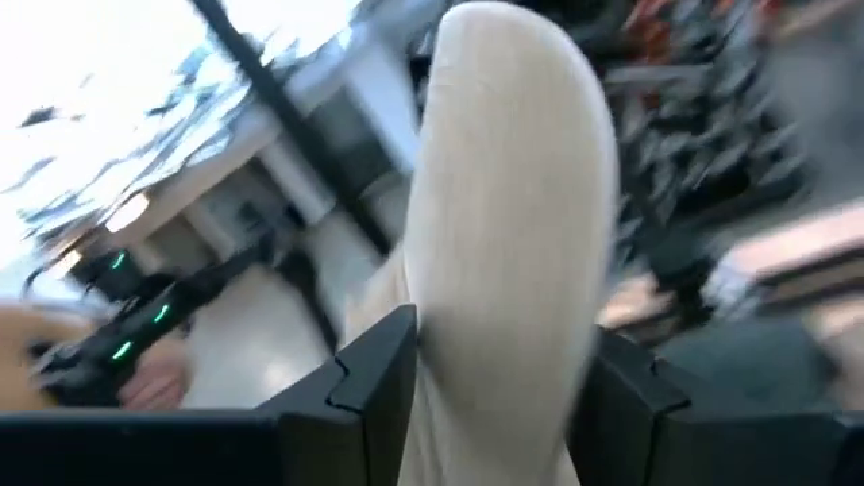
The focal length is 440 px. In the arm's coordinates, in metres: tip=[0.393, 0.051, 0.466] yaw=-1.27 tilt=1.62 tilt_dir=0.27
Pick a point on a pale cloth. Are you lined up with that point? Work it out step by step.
Pale cloth: at (506, 218)
Spot straight below the gripper: (475, 320)
Offset right in the image ≈ 0.020 m
Offset up in the image ≈ -0.011 m, ignoring height (the point only appears above the landing spot because of the viewpoint)
Image right, in the arm's axes = (cos(yaw), sin(yaw)) = (cos(-1.27), sin(-1.27)) = (0.296, -0.955)
Image up, in the arm's axes = (-sin(yaw), cos(yaw)) = (0.955, 0.296)
Move = offset right × image right + offset up × image up = 0.020 × (0.296, -0.955) + (-0.011) × (0.955, 0.296) = (-0.005, -0.022) m
Goal = tip + move = (0.393, 0.051) + (-0.005, -0.022) = (0.388, 0.029) m
Distance to move = √((-0.005)² + (-0.022)²) = 0.023 m
Lined up (within 0.02 m)? 0.023 ≥ 0.02, so no
